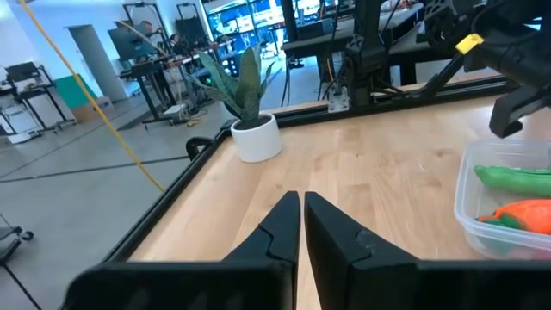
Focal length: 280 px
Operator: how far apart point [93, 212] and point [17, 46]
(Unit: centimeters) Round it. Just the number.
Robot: 421
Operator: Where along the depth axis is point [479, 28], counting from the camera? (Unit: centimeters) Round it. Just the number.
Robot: 35
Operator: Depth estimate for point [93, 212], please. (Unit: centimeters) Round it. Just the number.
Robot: 226
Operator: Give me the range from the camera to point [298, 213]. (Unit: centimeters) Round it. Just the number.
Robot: 9
